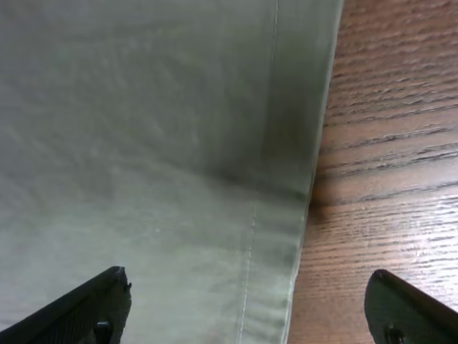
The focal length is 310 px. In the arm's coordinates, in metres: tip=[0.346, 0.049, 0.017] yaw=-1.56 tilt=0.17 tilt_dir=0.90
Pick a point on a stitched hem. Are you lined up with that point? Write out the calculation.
Stitched hem: at (260, 191)
Where the gripper would land: (257, 233)
Offset right in the picture ~ 0.000 m
Offset up in the picture ~ 0.018 m
Picture right, in the arm's axes = (cos(yaw), sin(yaw)) = (cos(-1.56), sin(-1.56)) = (0.011, -1.000)
Picture up, in the arm's axes = (-sin(yaw), cos(yaw)) = (1.000, 0.011)
Move = offset right * picture right + offset up * picture up = 0.000 * (0.011, -1.000) + 0.018 * (1.000, 0.011) = (0.018, 0.000) m
New position = tip + move = (0.346, 0.049) + (0.018, 0.000) = (0.364, 0.049) m
Length of the move = sqrt(0.018**2 + 0.000**2) = 0.018 m
Lined up (within 0.02 m)? 0.018 < 0.02, so yes
